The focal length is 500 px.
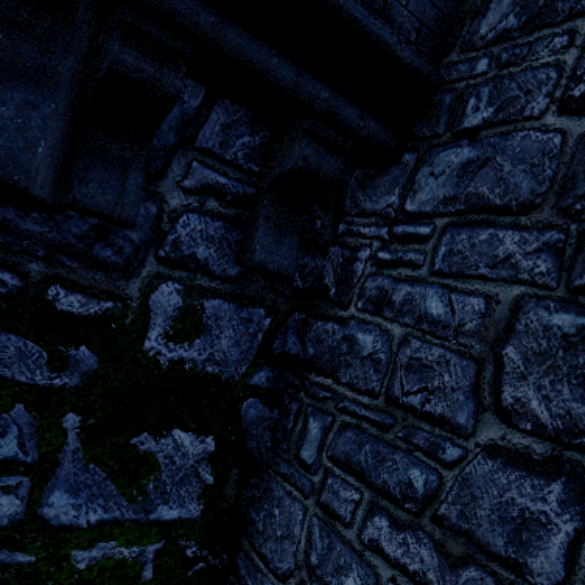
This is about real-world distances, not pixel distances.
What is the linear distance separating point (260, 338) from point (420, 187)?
133 centimetres

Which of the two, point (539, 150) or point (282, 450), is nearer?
point (539, 150)

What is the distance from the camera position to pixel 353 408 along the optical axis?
289 centimetres

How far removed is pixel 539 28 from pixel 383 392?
1938 mm

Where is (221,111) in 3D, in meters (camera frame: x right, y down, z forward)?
(-0.39, -0.97, 2.92)

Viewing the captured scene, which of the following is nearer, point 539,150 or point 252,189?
point 539,150

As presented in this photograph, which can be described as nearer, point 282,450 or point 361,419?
point 361,419

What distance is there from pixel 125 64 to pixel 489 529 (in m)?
2.54

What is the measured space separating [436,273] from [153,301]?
1.57 m

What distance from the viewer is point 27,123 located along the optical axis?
207cm

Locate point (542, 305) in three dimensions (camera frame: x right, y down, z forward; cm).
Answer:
(109, 7, 218)

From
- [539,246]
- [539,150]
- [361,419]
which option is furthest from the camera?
[361,419]

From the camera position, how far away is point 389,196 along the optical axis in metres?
3.14

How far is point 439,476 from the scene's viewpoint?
2322mm

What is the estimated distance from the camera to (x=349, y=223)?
338 cm

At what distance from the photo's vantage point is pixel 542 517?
6.25ft

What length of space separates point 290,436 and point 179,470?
0.76 meters

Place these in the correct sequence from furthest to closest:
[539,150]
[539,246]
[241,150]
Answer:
1. [241,150]
2. [539,150]
3. [539,246]

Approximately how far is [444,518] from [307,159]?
198 cm

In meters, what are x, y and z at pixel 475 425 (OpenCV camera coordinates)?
(0.86, 0.63, 2.26)

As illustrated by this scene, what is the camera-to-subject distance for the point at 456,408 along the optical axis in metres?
2.36

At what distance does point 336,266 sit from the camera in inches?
132

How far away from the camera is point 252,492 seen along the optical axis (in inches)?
135
